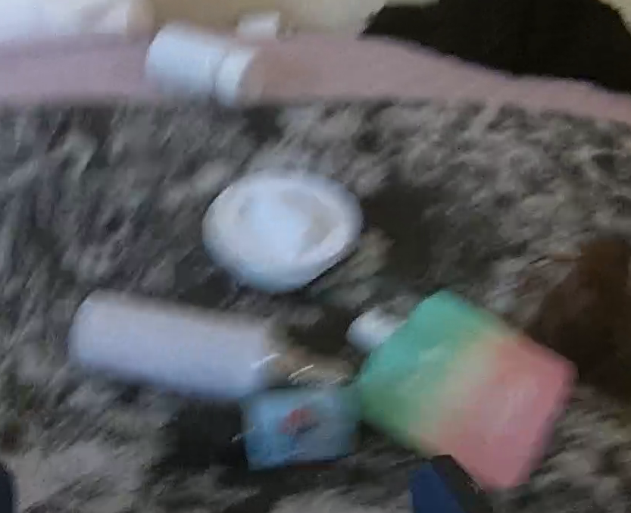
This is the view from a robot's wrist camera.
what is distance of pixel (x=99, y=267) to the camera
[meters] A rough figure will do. 0.21
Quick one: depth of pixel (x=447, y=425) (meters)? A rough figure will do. 0.17
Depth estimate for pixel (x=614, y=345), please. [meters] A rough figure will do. 0.22
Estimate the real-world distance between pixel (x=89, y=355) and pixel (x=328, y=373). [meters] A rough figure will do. 0.09
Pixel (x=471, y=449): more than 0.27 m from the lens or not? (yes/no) no
